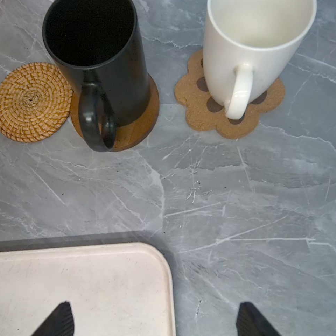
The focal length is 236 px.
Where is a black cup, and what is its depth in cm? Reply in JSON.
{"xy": [97, 50], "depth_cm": 25.1}
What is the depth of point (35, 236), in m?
0.266
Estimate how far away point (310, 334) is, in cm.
22.2
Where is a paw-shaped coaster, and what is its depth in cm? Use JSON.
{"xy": [206, 115], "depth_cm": 27.6}
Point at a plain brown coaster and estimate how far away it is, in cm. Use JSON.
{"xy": [140, 121], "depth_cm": 27.7}
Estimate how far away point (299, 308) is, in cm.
22.8
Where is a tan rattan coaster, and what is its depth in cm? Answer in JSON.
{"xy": [31, 102], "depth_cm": 30.2}
